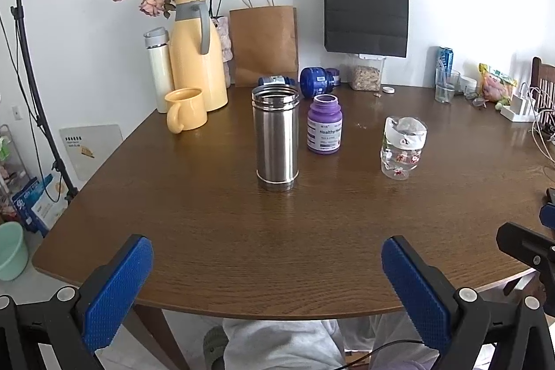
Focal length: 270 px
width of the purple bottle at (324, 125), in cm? approx. 6.4 cm
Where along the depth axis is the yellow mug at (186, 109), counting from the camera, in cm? approx. 59.0 cm
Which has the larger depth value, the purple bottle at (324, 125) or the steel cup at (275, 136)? the purple bottle
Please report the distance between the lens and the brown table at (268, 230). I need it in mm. approx. 371 mm
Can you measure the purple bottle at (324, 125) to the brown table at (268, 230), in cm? approx. 20.6 cm
